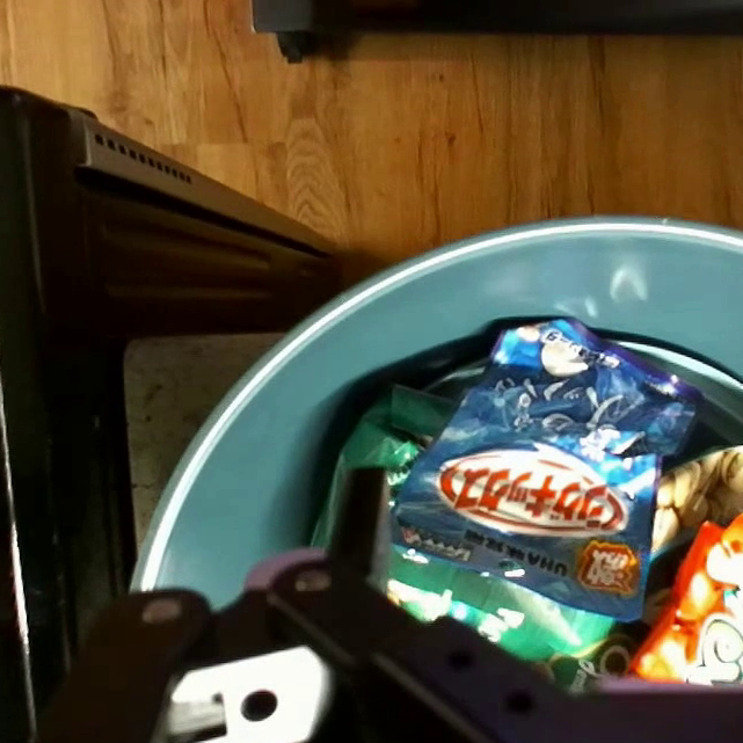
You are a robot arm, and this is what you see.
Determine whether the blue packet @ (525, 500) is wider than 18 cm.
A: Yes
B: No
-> B
